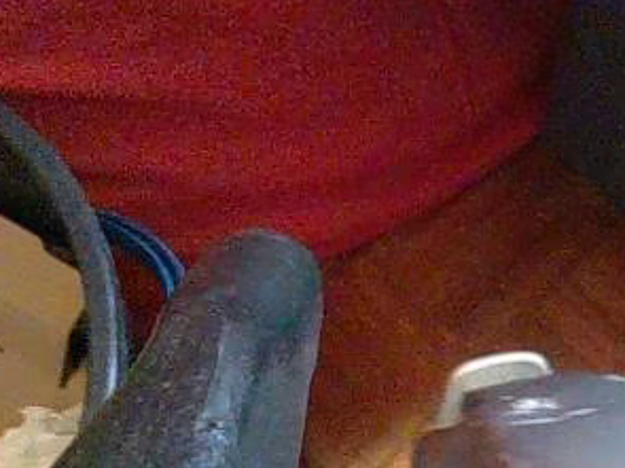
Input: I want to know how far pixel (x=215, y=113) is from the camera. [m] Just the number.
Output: 0.453
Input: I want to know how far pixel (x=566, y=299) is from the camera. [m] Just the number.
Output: 0.570
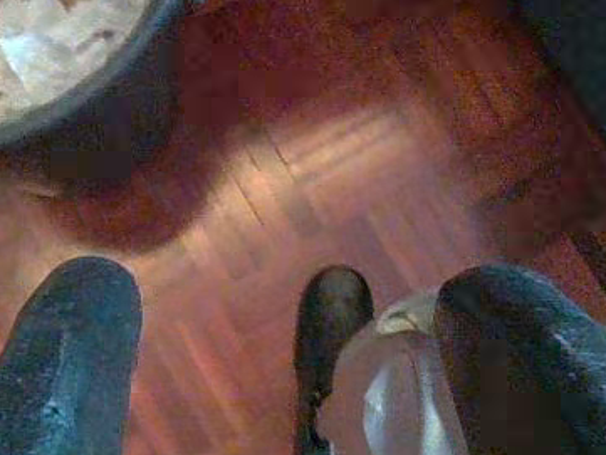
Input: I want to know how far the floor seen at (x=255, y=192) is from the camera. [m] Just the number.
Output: 0.668
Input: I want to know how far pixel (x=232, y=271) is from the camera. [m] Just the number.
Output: 0.656
